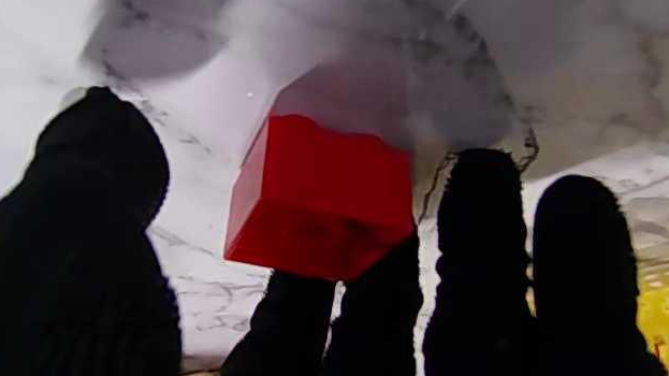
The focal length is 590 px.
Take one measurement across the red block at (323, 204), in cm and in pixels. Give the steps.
Real size ≈ 3.2 cm
Endpoints: (309, 275), (339, 133)
Size in pixels = sqrt((339 - 309)^2 + (275 - 133)^2) = 145 px
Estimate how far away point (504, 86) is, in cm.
11.4
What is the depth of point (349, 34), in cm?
10.4
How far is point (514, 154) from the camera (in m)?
0.133
